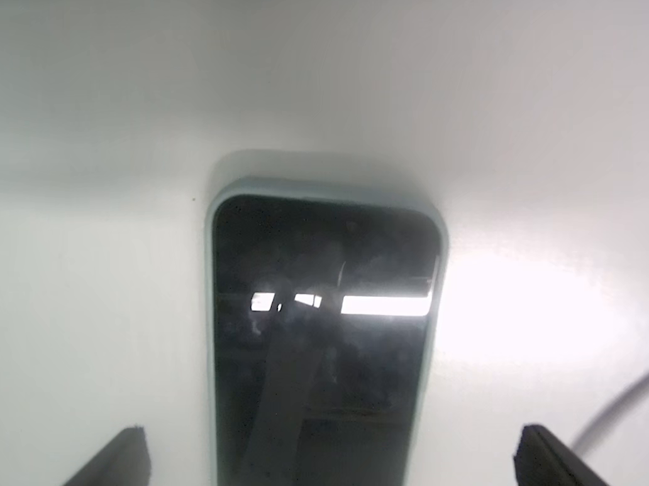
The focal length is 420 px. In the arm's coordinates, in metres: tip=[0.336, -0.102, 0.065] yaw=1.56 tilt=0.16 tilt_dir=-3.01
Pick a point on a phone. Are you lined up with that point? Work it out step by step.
Phone: pixel (325, 259)
Going straight down, the gripper lands at: (333, 323)
Offset right in the image ≈ -0.002 m
Offset up in the image ≈ 0.021 m
Image right, in the arm's axes = (cos(yaw), sin(yaw)) = (cos(1.56), sin(1.56)) = (0.011, 1.000)
Image up, in the arm's axes = (-sin(yaw), cos(yaw)) = (-1.000, 0.011)
Move = offset right × image right + offset up × image up = -0.002 × (0.011, 1.000) + 0.021 × (-1.000, 0.011) = (-0.021, -0.002) m
Target = tip + move = (0.336, -0.102) + (-0.021, -0.002) = (0.315, -0.104) m
Length of the move = √((-0.021)² + (-0.002)²) = 0.021 m
Lined up (within 0.02 m)? 0.021 ≥ 0.02, so no
